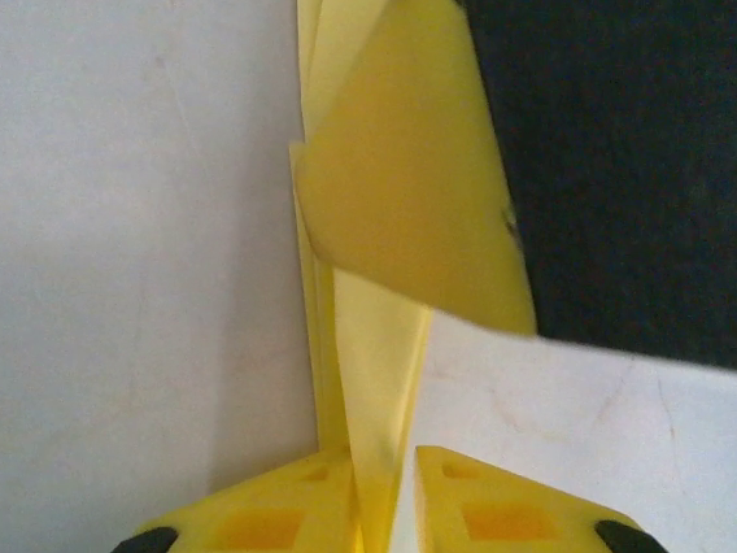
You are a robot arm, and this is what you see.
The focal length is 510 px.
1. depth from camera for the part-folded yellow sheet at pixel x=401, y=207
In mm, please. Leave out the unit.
53
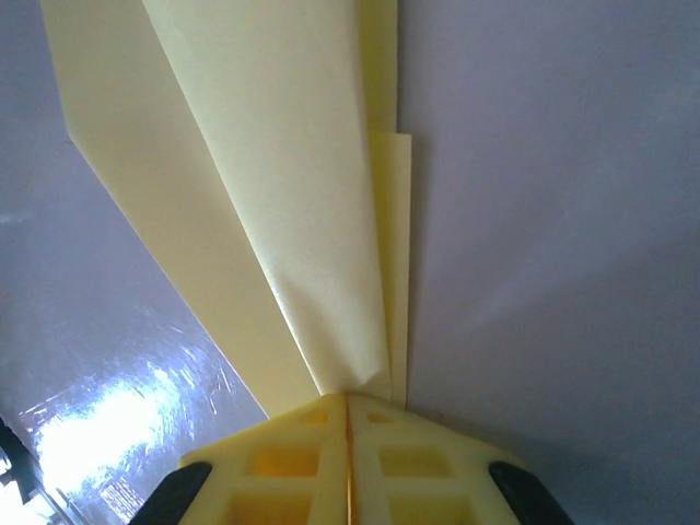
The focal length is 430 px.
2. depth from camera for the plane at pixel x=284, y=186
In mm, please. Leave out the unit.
76
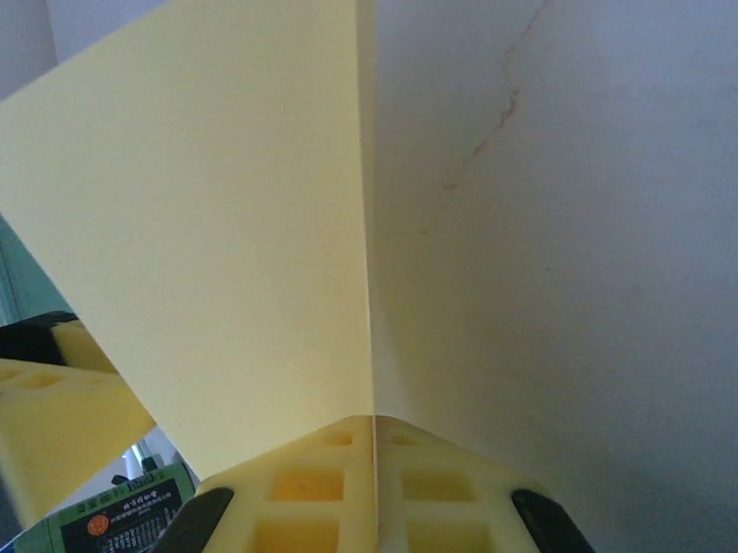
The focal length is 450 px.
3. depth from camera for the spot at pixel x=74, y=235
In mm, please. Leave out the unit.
118
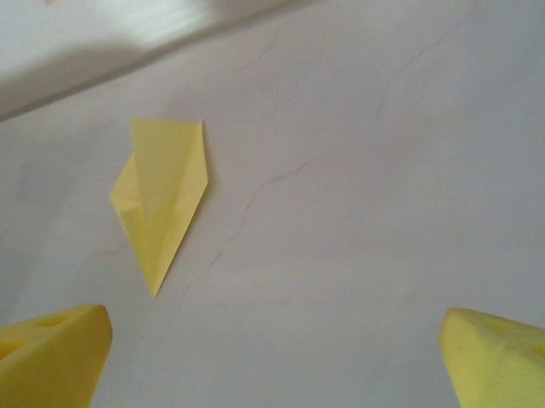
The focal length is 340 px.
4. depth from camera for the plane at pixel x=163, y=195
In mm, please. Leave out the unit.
379
